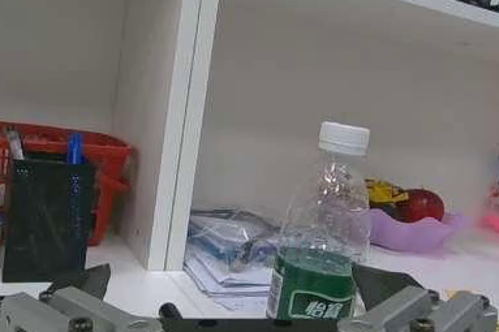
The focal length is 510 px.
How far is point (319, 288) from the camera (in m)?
0.329
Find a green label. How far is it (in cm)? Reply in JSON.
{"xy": [305, 290], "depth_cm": 33.2}
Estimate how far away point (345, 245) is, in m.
0.328
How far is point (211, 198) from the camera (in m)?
0.806
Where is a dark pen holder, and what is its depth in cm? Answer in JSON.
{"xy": [52, 192], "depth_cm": 44.7}
